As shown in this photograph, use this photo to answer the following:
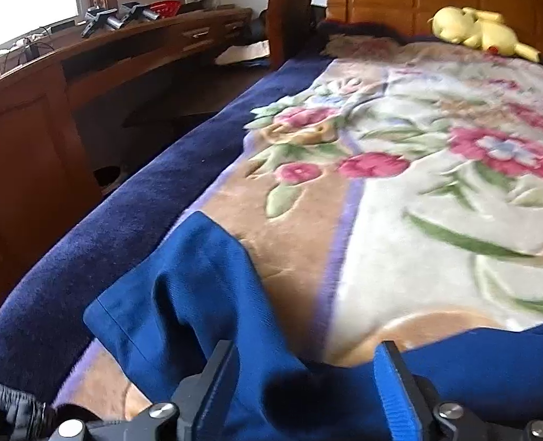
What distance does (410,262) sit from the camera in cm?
22.1

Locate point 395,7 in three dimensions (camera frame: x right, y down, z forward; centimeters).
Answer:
(51.5, -100.0, 115.9)

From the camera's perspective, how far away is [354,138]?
0.414 meters

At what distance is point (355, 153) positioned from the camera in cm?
37.6

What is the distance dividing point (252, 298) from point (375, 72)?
0.765 metres

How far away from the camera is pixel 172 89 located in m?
1.161

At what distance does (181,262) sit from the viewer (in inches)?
7.66

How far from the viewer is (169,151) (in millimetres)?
428

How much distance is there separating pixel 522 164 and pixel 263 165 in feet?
1.129

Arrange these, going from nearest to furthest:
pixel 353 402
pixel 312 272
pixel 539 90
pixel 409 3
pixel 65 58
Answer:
pixel 353 402, pixel 312 272, pixel 65 58, pixel 539 90, pixel 409 3

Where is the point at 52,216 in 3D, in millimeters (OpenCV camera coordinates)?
(-563, -34, 693)

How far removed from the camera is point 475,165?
1.098 ft

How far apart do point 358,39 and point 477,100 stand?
26.35 inches

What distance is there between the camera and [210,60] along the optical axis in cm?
130.1

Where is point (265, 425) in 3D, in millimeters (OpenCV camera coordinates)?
(-5, 94, 128)

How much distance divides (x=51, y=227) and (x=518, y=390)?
2.967 ft

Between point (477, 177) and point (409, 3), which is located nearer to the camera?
point (477, 177)

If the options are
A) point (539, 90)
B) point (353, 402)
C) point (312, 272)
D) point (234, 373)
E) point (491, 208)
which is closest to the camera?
point (234, 373)

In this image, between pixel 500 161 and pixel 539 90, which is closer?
pixel 500 161

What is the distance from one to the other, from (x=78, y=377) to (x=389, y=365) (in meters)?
0.191

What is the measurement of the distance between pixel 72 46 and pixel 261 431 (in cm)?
95.2

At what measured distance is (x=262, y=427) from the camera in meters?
0.128

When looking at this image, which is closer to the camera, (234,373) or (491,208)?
(234,373)
